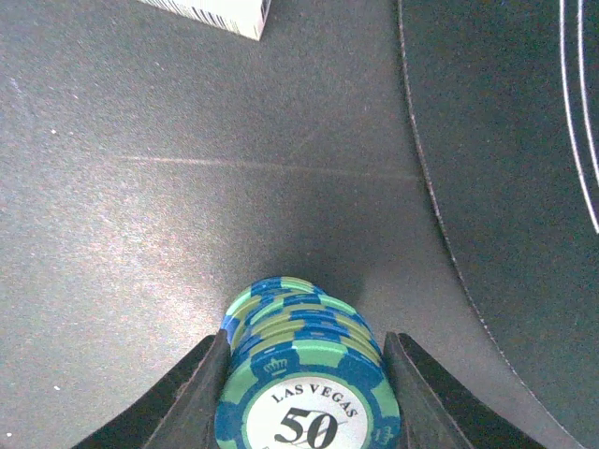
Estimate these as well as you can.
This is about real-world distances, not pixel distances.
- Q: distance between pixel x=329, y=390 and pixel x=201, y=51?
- 3.7in
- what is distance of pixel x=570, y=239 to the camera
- 4.6in
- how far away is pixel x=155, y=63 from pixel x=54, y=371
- 4.3in
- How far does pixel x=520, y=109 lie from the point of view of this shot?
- 4.3in
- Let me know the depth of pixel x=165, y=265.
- 4.6in
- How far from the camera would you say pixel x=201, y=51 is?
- 4.1in
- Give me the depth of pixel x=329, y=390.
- 3.1in
